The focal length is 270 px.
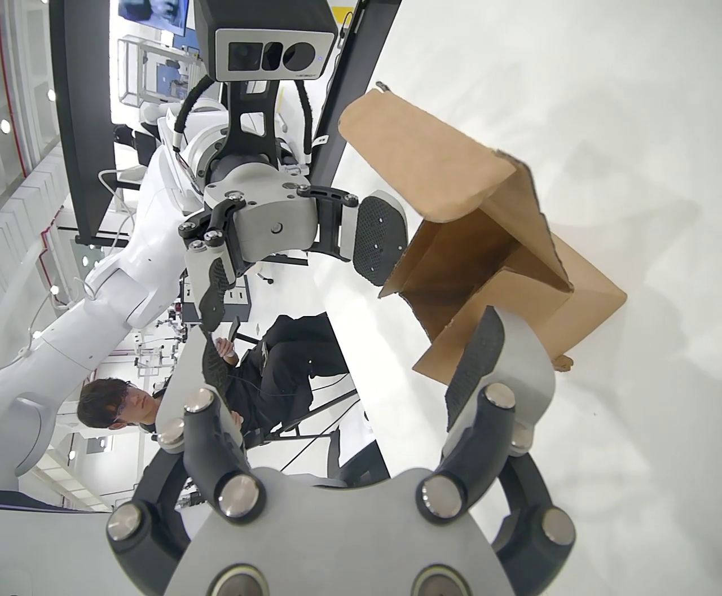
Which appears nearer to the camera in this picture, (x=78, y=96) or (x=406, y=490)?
(x=406, y=490)

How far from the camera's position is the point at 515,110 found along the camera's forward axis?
0.681 feet

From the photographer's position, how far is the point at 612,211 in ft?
0.511

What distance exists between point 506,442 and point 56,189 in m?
6.360

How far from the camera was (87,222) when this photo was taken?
2.171 ft

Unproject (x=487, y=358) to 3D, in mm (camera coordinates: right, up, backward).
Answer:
(40, -19, -80)

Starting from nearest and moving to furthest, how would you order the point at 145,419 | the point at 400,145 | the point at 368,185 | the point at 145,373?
the point at 400,145 < the point at 368,185 < the point at 145,419 < the point at 145,373

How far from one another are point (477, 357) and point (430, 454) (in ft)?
0.775

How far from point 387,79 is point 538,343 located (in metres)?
0.406

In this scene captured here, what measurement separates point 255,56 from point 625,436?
29.3 centimetres

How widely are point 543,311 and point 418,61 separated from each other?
0.340m

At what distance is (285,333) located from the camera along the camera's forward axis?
3.354ft

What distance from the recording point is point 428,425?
0.275 metres

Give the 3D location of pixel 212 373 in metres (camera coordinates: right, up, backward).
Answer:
(-0.050, -0.028, -0.097)

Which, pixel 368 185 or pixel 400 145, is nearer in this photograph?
pixel 400 145

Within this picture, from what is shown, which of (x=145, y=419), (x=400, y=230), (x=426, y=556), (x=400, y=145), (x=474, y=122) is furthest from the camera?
(x=145, y=419)

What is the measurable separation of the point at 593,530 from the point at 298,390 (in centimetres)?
94.7

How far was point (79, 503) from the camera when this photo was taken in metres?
3.964

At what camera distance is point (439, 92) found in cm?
27.4

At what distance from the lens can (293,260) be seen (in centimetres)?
100.0

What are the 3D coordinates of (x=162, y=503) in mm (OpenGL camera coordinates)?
(-47, -52, -65)

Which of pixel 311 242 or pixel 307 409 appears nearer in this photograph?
pixel 311 242

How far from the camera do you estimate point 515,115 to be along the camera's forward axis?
0.681ft
